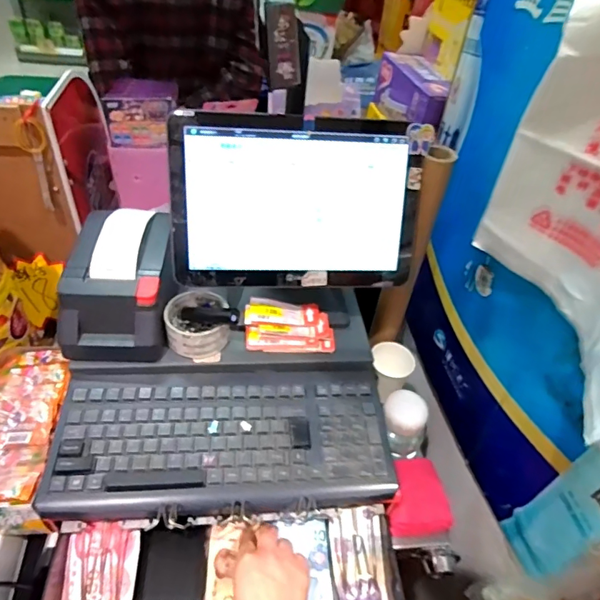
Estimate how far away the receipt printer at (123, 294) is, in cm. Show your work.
Opposite edges: (118, 209), (118, 361)
Actual span ≈ 20.6 cm
Span in the image = 361 - 209 = 152 px
Focal length ≈ 450 px
Distance from the camera = focal length * actual span / span in the image = 450 * 20.6 / 152 = 61.0 cm
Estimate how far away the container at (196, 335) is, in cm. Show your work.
Opposite edges: (196, 289), (196, 361)
Actual span ≈ 9.6 cm
Span in the image = 361 - 289 = 72 px
Distance from the camera = focal length * actual span / span in the image = 450 * 9.6 / 72 = 60.0 cm
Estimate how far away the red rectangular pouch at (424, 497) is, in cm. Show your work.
Opposite edges: (420, 457), (420, 537)
Actual span ≈ 11.0 cm
Span in the image = 537 - 457 = 80 px
Distance from the camera = focal length * actual span / span in the image = 450 * 11.0 / 80 = 61.9 cm
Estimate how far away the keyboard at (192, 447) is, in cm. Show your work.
Opposite edges: (48, 451), (385, 436)
Actual span ≈ 40.4 cm
Span in the image = sqrt((385 - 48)^2 + (451 - 436)^2) = 337 px
Distance from the camera = focal length * actual span / span in the image = 450 * 40.4 / 337 = 53.9 cm
